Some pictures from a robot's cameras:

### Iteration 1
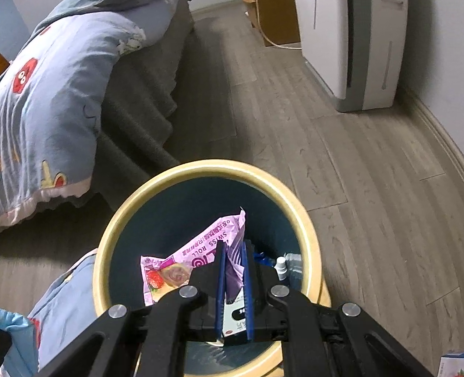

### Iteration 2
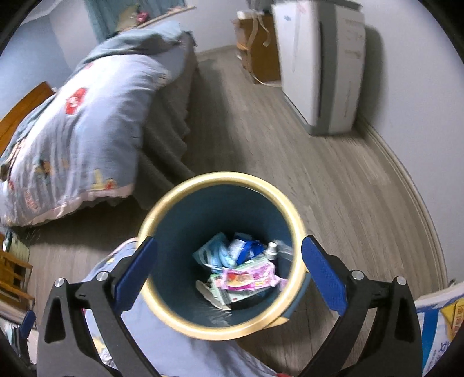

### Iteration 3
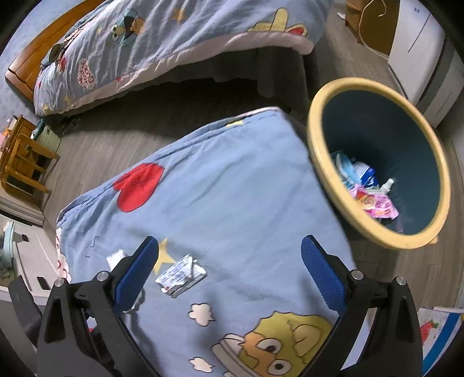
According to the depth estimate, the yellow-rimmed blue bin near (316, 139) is 17.1 centimeters from the camera.
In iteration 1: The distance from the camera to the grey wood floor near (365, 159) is 53.2 centimeters.
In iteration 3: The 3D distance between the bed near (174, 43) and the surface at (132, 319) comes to 50.4 centimeters.
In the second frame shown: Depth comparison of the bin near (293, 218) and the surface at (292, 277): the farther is the bin near (293, 218).
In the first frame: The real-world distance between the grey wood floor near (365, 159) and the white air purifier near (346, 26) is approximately 36.3 centimeters.
